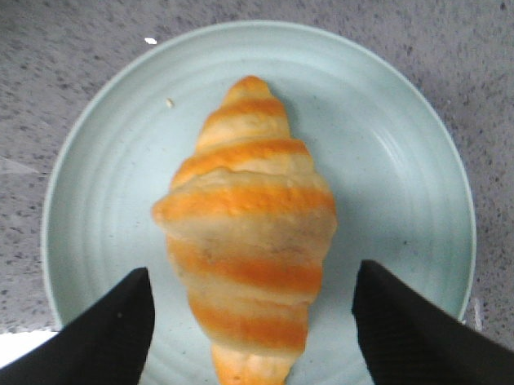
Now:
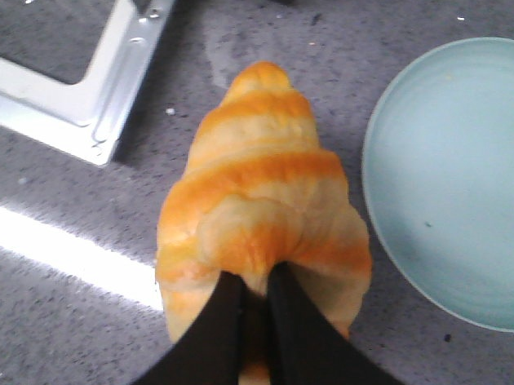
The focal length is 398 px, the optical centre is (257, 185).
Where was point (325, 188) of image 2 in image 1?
moved
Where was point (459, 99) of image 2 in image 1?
[175, 121]
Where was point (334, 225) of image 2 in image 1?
moved
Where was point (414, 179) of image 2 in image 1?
[153, 260]
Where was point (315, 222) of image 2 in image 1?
moved
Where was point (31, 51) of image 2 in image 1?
out of view
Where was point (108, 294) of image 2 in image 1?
out of view
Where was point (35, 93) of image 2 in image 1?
out of view
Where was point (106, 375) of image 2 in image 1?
out of view
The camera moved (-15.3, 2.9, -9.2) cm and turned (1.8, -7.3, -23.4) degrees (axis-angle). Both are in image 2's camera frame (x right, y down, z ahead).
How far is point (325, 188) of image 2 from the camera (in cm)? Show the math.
Match in image 1: it moved, so can't triangulate
Estimated depth ≈ 13.0 cm
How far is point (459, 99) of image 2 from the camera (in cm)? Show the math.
Match in image 1: (175, 121)
Lens distortion: small
With the camera's turn undone = (175, 121) rotated by (-1.8, 7.3, 23.4) degrees = (255, 118)
Disparity in x = 255 - 459 = -204 px
Pixels from centre = 255 - 257 = -2 px
Depth = (focal length × move right - pixels from centre × move ahead) / disparity = (398 × (-15.3) - (-2) × (-9.2)) / (-204) = (-6089.4 - 18.4) / (-204) = -6107.8 / (-204) = 29.9 cm
